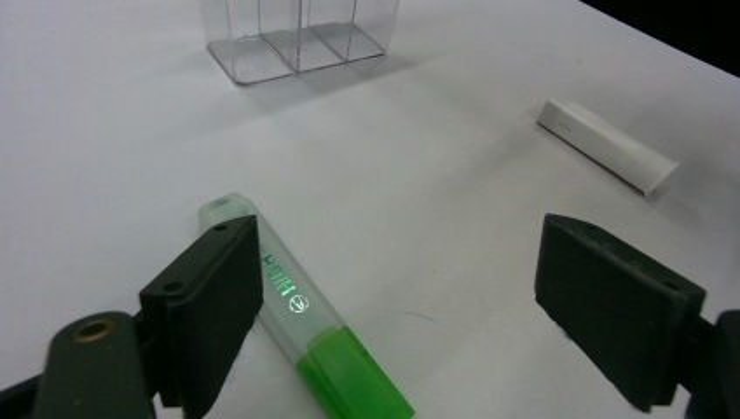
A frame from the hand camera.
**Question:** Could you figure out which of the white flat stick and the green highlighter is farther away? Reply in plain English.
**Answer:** The white flat stick is the farther one.

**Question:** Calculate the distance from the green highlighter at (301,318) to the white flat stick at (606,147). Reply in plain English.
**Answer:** That's roughly 22.7 centimeters.

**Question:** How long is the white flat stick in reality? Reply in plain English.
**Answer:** close to 9.0 centimeters

